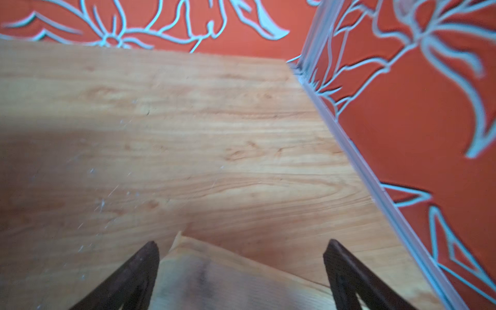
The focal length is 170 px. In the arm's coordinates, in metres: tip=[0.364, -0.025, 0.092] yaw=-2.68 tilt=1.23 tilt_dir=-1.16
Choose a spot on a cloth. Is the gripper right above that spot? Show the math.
Cloth: pixel (215, 279)
Spot straight below the gripper: (231, 279)
Gap right in the image: about -0.014 m
Gap up in the image: about -0.001 m
Image right, in the arm's axes = (cos(yaw), sin(yaw)) = (cos(-2.68), sin(-2.68)) = (-0.895, -0.445)
Image up, in the arm's axes = (-sin(yaw), cos(yaw)) = (0.445, -0.895)
Move = gap right * image right + gap up * image up = -0.014 * (-0.895, -0.445) + (-0.001) * (0.445, -0.895) = (0.012, 0.007) m
New position = tip + move = (0.364, -0.025) + (0.012, 0.007) = (0.376, -0.018) m
Distance to move = sqrt(0.012^2 + 0.007^2) = 0.014 m
Lined up (within 0.02 m)? 0.014 < 0.02, so yes
